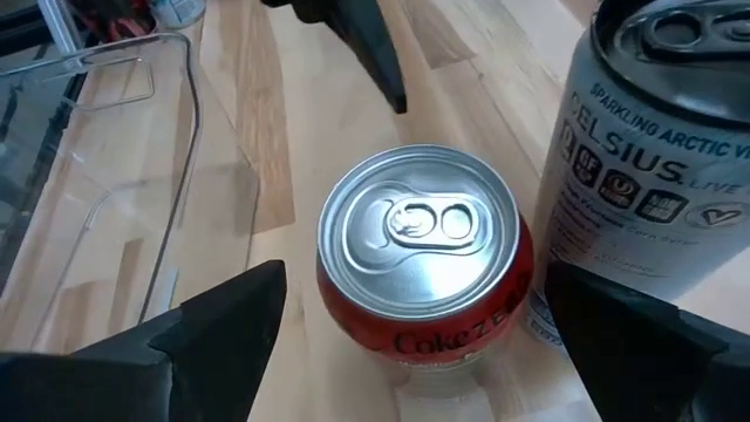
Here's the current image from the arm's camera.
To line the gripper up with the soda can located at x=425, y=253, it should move 0.0 in to the right and 0.5 in up.
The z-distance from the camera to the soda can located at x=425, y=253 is 3.8 in.
